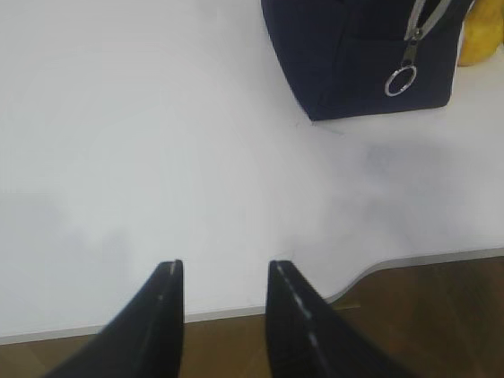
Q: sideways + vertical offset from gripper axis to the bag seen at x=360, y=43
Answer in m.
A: right: 0.090 metres, up: 0.053 metres
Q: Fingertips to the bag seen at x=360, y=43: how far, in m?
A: 0.229 metres
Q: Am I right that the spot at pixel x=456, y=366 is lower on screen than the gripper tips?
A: yes
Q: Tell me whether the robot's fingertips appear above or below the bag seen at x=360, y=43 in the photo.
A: below
